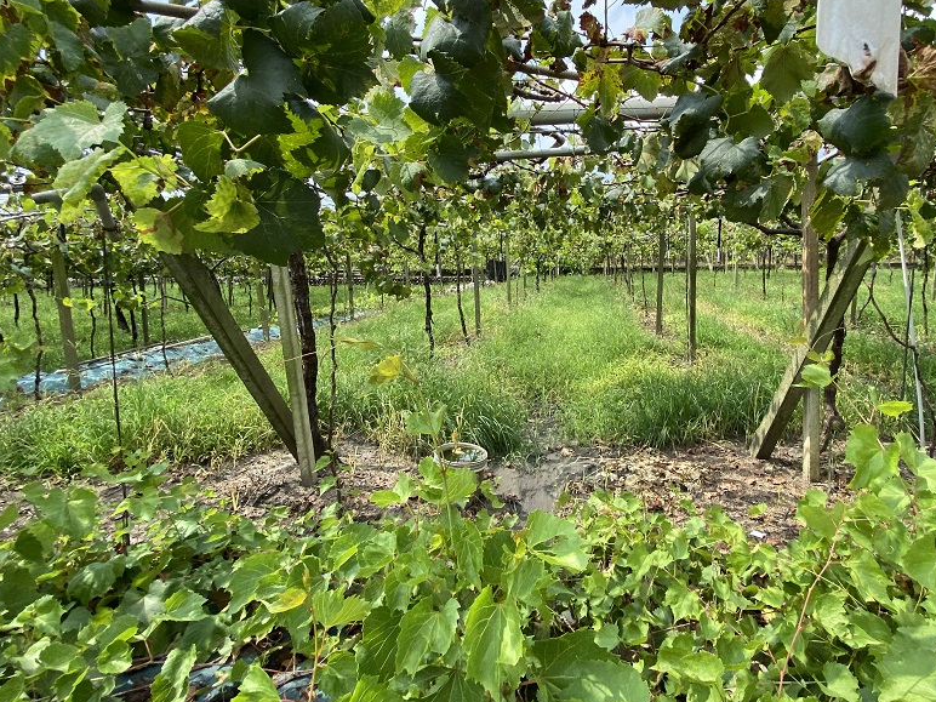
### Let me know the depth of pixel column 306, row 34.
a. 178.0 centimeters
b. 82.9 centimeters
b

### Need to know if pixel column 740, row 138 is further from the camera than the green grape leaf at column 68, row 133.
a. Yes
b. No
a

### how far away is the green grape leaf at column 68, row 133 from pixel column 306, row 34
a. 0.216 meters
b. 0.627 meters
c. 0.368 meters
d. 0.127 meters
c

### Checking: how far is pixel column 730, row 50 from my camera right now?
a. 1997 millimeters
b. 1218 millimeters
b

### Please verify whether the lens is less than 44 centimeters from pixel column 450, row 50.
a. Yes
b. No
b

